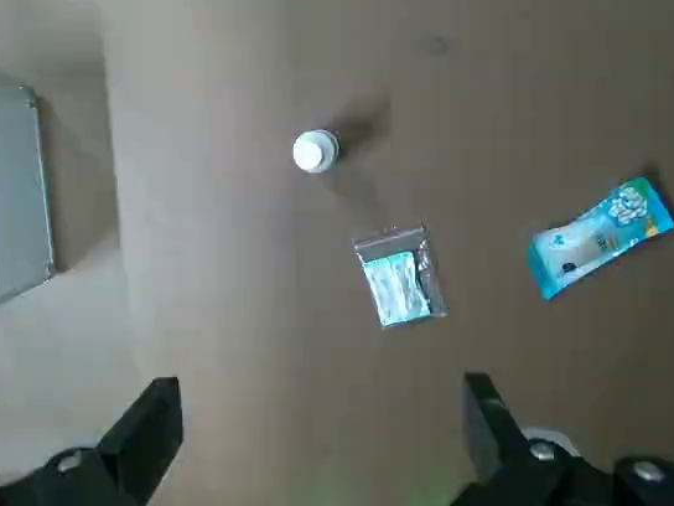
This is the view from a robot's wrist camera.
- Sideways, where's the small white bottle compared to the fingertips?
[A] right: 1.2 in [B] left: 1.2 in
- [B]
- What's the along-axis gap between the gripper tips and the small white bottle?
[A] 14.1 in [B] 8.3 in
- [A]
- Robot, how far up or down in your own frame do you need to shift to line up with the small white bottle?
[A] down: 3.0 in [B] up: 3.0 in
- [B]
